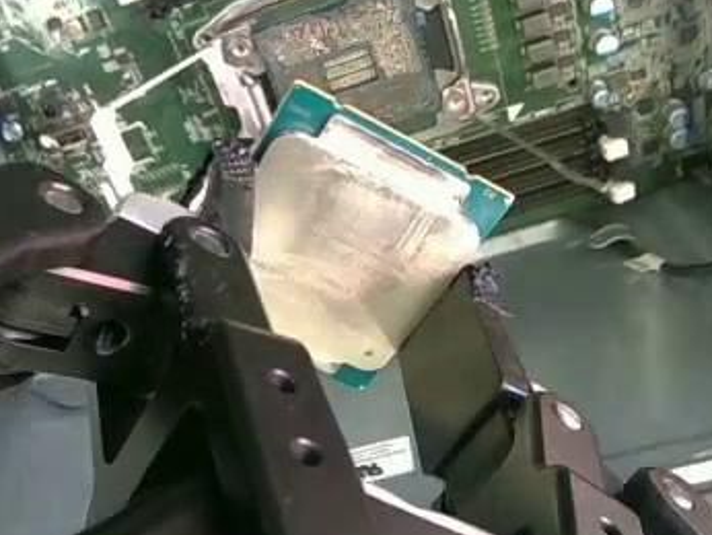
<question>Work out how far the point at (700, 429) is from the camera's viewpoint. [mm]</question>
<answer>245</answer>
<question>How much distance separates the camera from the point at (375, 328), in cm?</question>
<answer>15.7</answer>
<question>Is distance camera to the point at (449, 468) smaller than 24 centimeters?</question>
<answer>yes</answer>
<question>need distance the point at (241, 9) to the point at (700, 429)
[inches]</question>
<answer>8.1</answer>
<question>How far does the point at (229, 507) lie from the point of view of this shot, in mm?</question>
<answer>74</answer>
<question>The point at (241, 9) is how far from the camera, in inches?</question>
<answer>11.7</answer>
